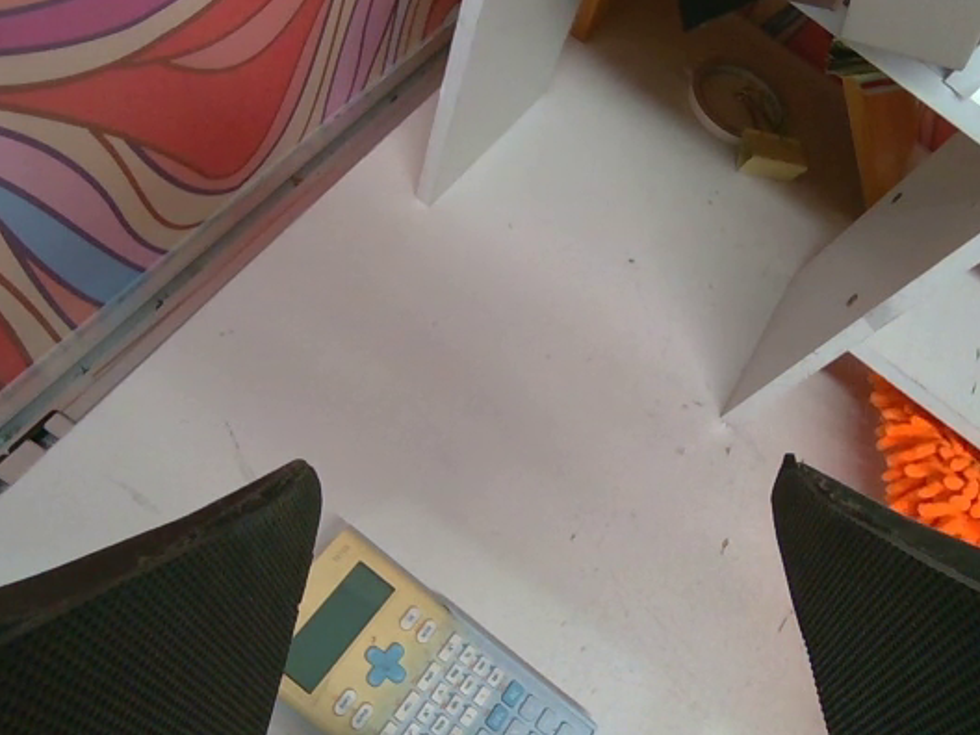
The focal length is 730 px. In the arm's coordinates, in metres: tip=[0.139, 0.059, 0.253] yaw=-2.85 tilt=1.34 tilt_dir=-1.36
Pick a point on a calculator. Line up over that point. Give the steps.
Calculator: at (424, 700)
Spot straight below the gripper: (393, 627)
Offset right in the picture ≈ 0.017 m
Offset up in the picture ≈ -0.032 m
Picture right, in the arm's axes = (cos(yaw), sin(yaw)) = (cos(-2.85), sin(-2.85)) = (-0.958, -0.287)
Picture up, in the arm's axes = (-sin(yaw), cos(yaw)) = (0.287, -0.958)
Move = offset right × picture right + offset up × picture up = 0.017 × (-0.958, -0.287) + (-0.032) × (0.287, -0.958) = (-0.025, 0.026) m
Target = tip + move = (0.139, 0.059) + (-0.025, 0.026) = (0.114, 0.085) m
Length of the move = √((-0.025)² + 0.026²) = 0.036 m
Already lined up (within 0.02 m)? 0.036 ≥ 0.02, so no
